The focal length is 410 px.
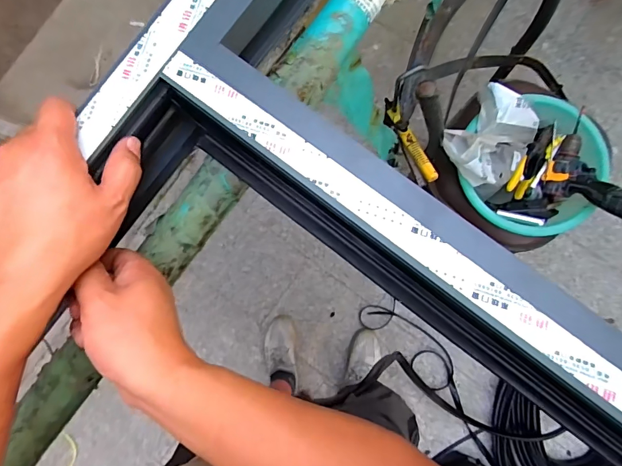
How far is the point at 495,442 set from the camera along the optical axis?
4.310 ft

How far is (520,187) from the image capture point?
931 millimetres

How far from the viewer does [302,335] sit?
1.412m

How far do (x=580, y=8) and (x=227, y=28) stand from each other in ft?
6.058

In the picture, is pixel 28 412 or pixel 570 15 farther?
pixel 570 15

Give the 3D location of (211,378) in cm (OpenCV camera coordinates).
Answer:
(-7.6, 11.1, 31.5)

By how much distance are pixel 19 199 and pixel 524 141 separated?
96.5 cm

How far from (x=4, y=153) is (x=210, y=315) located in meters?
1.213

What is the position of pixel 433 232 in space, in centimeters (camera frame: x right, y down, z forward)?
(9.1, 0.0, 30.1)

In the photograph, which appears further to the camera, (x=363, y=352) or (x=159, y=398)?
(x=363, y=352)

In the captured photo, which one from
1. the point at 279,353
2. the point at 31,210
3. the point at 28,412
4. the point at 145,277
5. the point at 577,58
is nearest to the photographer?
the point at 31,210

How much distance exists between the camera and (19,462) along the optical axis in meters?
0.398

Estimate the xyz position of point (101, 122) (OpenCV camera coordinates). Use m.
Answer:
(-0.171, -0.090, 0.341)

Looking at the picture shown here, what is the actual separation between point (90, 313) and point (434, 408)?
130.1 cm

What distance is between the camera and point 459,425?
4.375ft

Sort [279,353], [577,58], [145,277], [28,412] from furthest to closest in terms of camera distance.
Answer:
[577,58] → [279,353] → [28,412] → [145,277]

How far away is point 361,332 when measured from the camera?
55.05 inches

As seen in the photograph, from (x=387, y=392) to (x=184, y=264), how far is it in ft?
1.893

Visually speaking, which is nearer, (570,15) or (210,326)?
(210,326)

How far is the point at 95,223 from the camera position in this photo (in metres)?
0.312

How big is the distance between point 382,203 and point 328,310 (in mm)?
1167

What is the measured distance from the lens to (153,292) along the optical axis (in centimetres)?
33.5

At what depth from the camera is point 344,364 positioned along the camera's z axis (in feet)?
4.554
